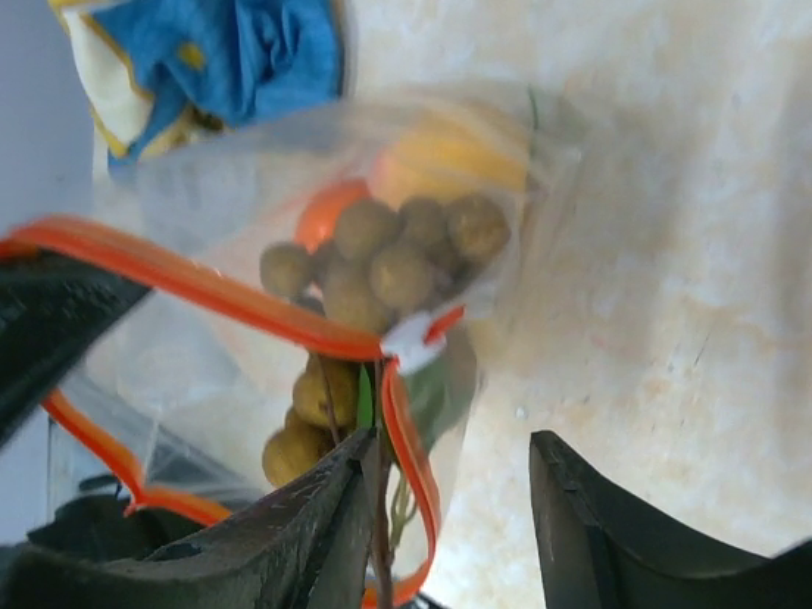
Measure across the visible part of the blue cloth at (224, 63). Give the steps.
Real size ≈ 13.9 cm
Opposite edges: (135, 79), (340, 44)
Size in pixels = √((340 - 135)² + (79 - 44)²) = 208 px
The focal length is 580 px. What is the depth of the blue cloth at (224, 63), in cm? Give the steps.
Distance = focal length × real size / size in pixels = 580 × 13.9 / 208 = 38.8 cm
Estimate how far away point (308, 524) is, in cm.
8.4
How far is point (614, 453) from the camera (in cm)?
33.7
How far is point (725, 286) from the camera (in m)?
0.295
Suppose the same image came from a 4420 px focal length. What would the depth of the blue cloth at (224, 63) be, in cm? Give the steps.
Distance = focal length × real size / size in pixels = 4420 × 13.9 / 208 = 295.4 cm
